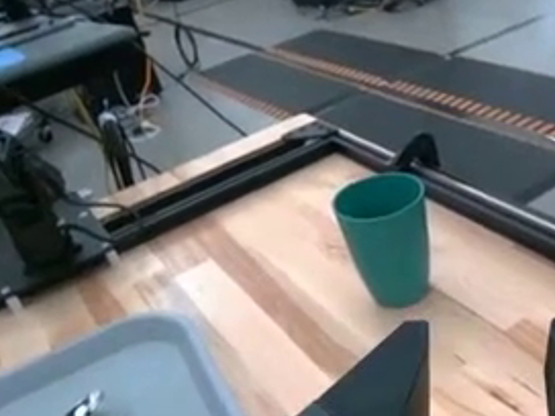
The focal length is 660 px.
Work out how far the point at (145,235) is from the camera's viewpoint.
0.862m

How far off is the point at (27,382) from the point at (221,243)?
0.256m

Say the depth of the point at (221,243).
0.815m

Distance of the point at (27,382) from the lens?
0.649m

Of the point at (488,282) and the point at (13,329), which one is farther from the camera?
The point at (13,329)

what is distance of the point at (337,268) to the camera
0.700m

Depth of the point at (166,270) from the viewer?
0.790m

